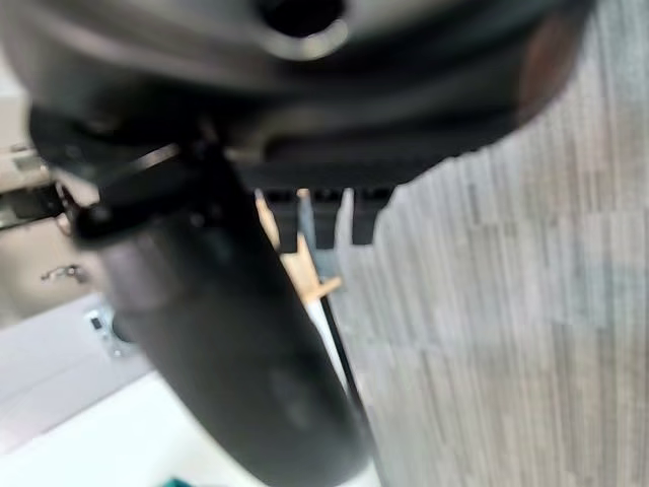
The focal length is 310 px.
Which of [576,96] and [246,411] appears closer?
[246,411]

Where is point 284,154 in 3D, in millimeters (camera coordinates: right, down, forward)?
(-8, -21, 64)

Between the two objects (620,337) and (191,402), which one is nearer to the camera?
(191,402)

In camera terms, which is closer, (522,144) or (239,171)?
(239,171)

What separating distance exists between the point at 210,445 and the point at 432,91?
1110 millimetres

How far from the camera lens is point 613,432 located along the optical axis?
0.641m

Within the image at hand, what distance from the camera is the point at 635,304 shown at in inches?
20.73

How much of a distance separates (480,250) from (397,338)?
495mm

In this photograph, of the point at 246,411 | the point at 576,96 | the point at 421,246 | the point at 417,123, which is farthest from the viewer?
the point at 421,246

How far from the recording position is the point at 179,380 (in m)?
0.071

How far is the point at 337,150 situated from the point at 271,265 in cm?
3.1

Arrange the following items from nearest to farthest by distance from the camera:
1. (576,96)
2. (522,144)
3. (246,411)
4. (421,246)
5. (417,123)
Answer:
(417,123), (246,411), (576,96), (522,144), (421,246)

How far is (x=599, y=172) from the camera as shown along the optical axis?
49.4 cm

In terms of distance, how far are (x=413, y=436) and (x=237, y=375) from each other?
1.451 meters

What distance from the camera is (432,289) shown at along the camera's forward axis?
2.845 ft

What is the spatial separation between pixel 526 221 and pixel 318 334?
66.0cm

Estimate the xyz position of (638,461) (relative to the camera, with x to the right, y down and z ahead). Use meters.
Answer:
(0.658, 0.425, 0.620)

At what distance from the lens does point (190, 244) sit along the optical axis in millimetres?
62

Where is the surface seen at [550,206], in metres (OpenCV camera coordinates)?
(0.420, -0.091, 0.566)

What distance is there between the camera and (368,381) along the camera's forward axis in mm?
1349

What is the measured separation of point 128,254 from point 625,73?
647 millimetres

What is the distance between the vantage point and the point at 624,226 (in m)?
0.498

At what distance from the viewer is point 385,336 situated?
3.703 ft
